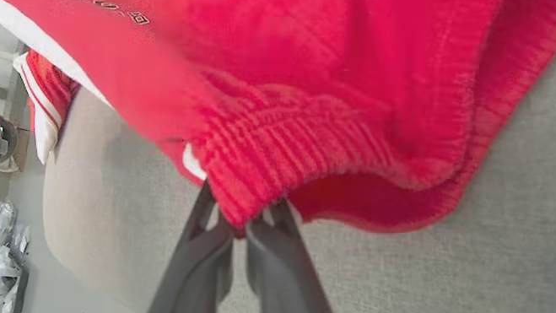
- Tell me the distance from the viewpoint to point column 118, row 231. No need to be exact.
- 34 centimeters, roughly.
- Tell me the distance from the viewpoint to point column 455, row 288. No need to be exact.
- 15 centimeters, roughly.
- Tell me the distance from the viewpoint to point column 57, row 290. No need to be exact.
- 161 centimeters, roughly.
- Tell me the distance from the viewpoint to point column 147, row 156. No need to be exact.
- 32 centimeters, roughly.
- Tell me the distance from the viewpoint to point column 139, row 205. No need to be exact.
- 32 centimeters, roughly.
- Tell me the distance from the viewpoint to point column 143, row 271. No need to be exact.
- 30 centimeters, roughly.
